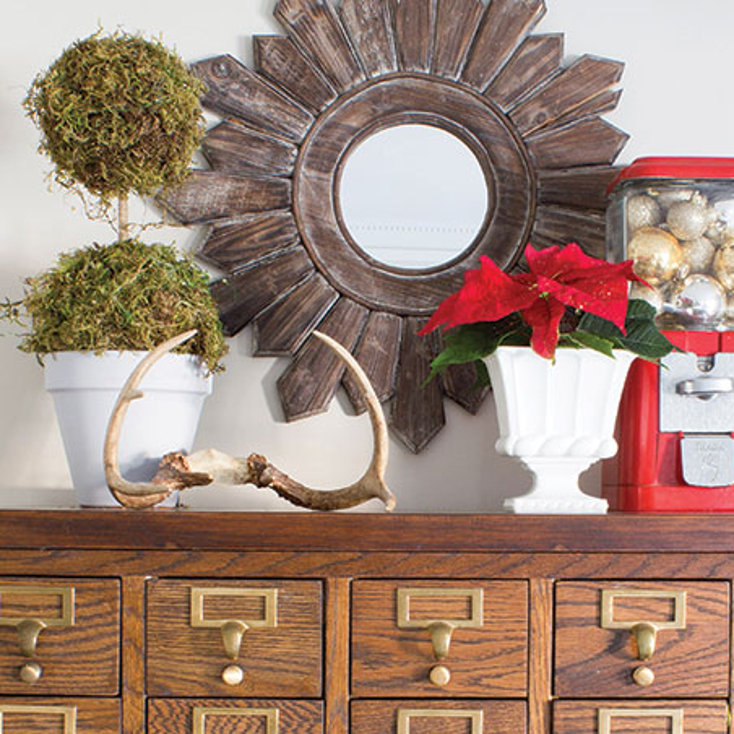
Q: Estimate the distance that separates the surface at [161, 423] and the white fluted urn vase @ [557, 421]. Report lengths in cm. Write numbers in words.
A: thirty-nine centimetres
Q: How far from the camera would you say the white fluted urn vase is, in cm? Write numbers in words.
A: one hundred forty centimetres
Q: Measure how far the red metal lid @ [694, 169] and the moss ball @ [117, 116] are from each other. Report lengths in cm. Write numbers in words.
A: fifty-nine centimetres
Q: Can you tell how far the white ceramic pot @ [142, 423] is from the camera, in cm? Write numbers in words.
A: one hundred forty-one centimetres
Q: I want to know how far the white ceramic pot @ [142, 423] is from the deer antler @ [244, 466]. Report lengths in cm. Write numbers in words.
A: eleven centimetres
